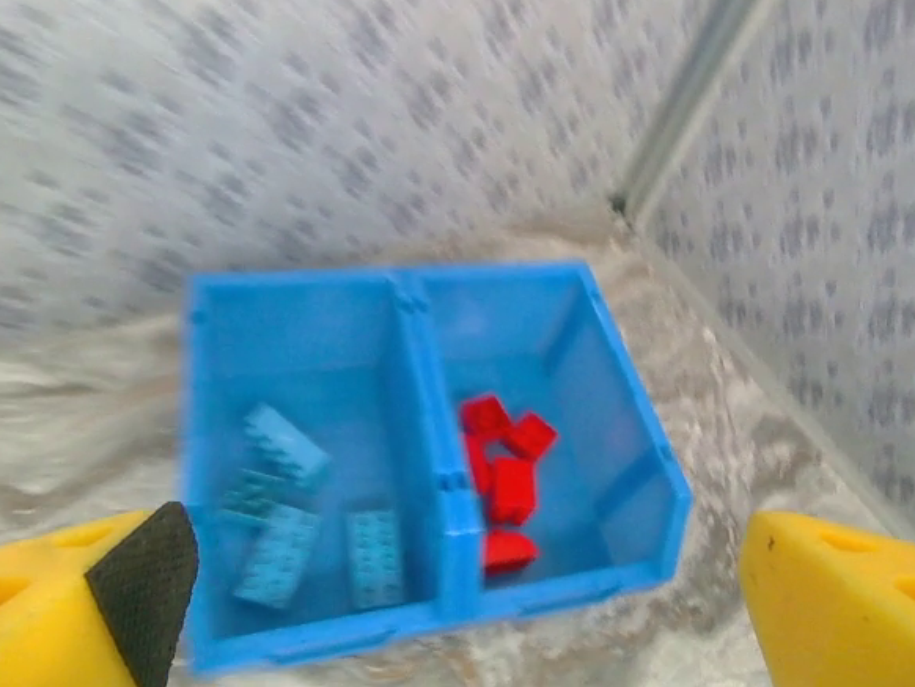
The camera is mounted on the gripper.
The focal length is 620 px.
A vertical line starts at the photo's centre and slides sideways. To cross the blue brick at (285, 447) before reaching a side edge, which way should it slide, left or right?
left
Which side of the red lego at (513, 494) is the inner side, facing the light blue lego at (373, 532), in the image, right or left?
left
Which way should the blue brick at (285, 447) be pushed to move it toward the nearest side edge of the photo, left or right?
left
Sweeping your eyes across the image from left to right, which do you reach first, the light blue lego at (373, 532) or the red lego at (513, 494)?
the light blue lego
